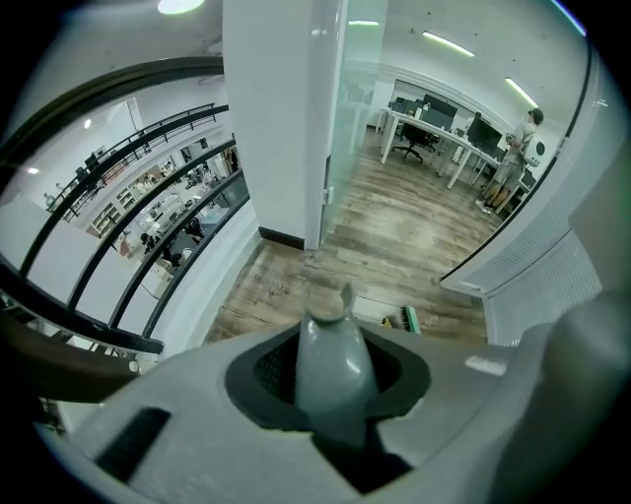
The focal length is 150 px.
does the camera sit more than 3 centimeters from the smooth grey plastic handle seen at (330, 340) Yes.
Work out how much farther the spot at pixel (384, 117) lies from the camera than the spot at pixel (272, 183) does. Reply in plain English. My estimate is 293.7 centimeters.
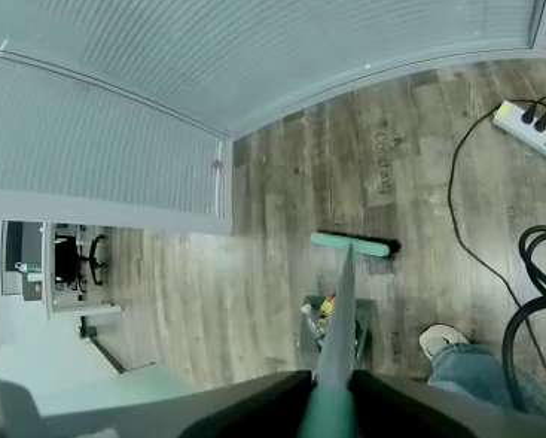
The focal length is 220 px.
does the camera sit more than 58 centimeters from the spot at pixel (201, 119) Yes.
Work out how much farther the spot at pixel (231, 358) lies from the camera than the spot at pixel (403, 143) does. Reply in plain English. My estimate is 37.1 centimeters.
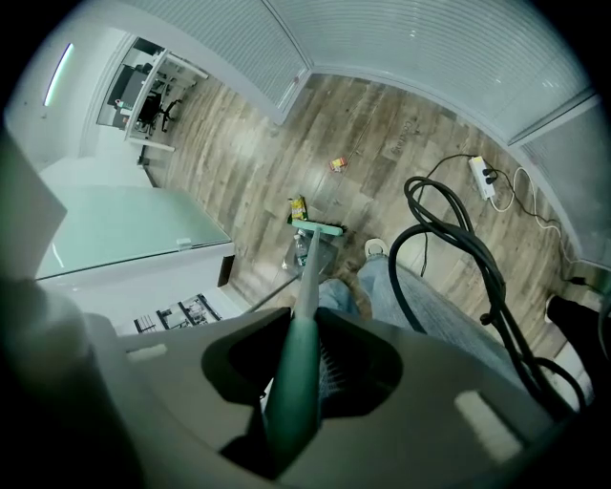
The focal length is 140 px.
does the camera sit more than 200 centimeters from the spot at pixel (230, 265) No.
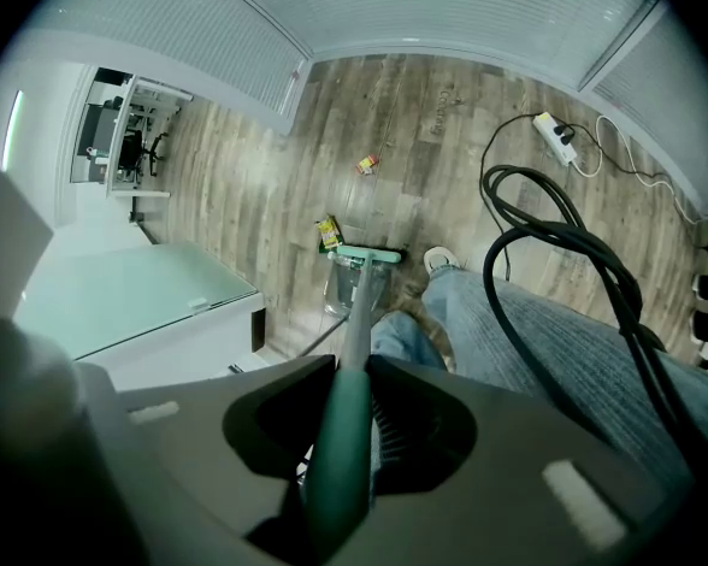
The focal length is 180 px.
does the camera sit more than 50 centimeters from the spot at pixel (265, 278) Yes.
